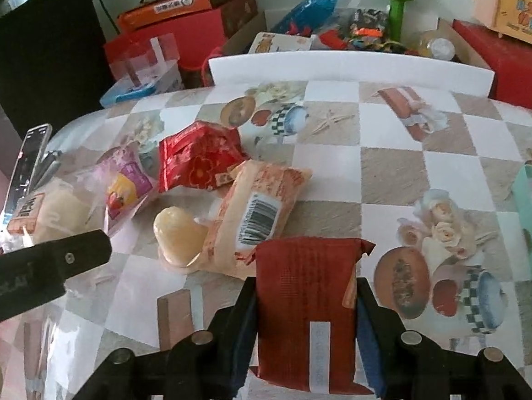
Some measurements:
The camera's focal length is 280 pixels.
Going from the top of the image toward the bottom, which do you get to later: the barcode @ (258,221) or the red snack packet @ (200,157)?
the barcode
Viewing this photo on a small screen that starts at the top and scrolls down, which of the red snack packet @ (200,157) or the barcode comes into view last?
the barcode
